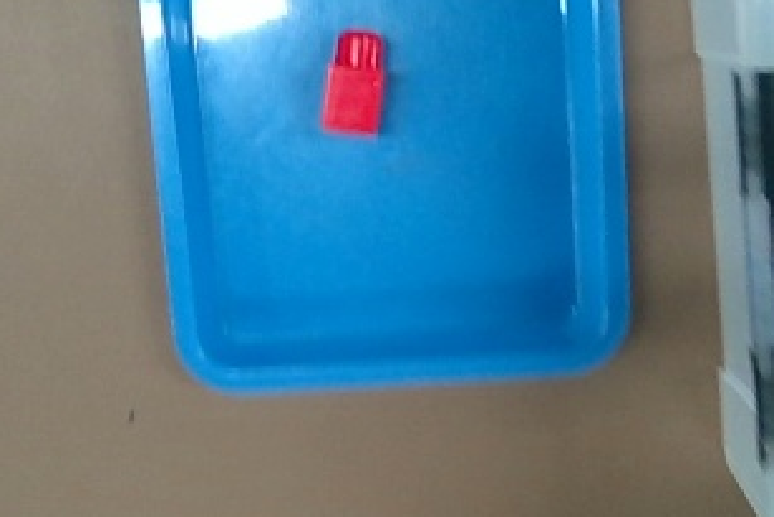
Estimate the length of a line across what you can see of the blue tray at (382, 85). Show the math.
Actual size ≈ 26.2 cm
Endpoints: (153, 103), (618, 67)
Apparent size = √((618 − 153)² + (103 − 67)²) = 466 px
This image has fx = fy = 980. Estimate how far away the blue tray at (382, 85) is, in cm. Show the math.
Depth = focal length × actual size ÷ apparent size = 980 × 26.2 ÷ 466 = 55.1 cm
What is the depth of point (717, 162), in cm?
55.9
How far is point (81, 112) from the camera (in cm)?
57.9
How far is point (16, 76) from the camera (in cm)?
57.7
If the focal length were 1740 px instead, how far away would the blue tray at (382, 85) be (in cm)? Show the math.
Depth = focal length × actual size ÷ apparent size = 1740 × 26.2 ÷ 466 = 97.8 cm
